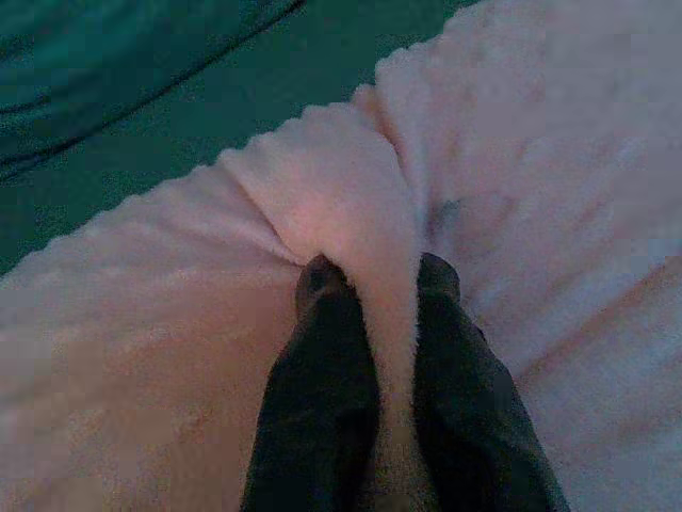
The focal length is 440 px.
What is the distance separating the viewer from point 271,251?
0.362ft

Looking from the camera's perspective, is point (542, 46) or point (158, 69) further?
point (158, 69)

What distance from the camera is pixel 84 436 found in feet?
0.29

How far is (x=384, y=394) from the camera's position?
62 millimetres

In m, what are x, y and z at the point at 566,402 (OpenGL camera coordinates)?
(0.038, -0.025, -0.073)

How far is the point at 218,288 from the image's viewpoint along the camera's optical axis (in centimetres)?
10.6

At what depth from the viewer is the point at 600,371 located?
0.07 metres

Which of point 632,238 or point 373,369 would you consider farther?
point 632,238

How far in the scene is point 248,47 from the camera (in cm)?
33.5

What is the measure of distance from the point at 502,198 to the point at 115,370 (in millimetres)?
98

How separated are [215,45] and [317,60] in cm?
9.7

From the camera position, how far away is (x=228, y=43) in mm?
346

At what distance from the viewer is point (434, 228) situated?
10.4cm

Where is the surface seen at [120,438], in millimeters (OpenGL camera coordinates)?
(-45, -37, -86)

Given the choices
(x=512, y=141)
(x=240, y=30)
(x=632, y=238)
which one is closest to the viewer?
(x=632, y=238)

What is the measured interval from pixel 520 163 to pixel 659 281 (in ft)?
0.13

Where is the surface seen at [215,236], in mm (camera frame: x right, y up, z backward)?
(-35, 5, -118)

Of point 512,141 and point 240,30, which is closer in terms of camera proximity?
point 512,141

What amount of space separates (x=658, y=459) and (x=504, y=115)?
84 millimetres

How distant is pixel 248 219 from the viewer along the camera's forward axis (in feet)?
0.39

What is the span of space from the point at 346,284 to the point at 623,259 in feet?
0.18

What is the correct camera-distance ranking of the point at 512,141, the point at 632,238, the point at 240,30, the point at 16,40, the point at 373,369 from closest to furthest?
the point at 373,369 → the point at 632,238 → the point at 512,141 → the point at 16,40 → the point at 240,30

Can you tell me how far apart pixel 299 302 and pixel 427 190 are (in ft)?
0.15
